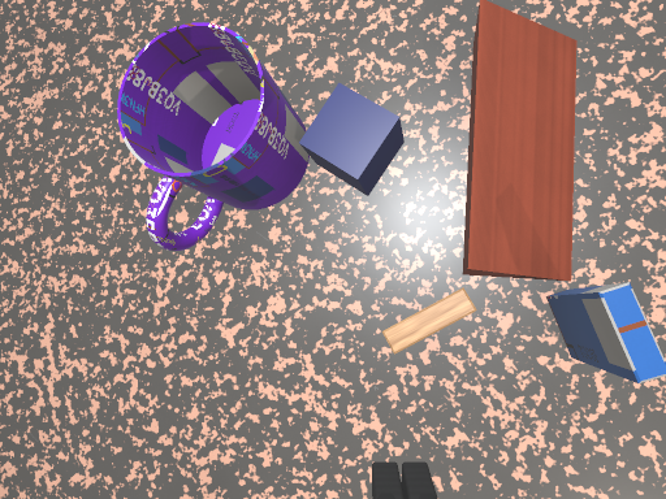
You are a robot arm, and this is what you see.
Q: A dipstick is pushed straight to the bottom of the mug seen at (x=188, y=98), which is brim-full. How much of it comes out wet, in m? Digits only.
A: 0.08
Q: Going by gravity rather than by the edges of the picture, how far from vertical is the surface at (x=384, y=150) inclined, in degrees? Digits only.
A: 1
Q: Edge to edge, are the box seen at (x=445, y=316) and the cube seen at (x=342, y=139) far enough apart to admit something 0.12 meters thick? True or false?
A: False
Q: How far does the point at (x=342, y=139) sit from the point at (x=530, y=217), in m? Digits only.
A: 0.10
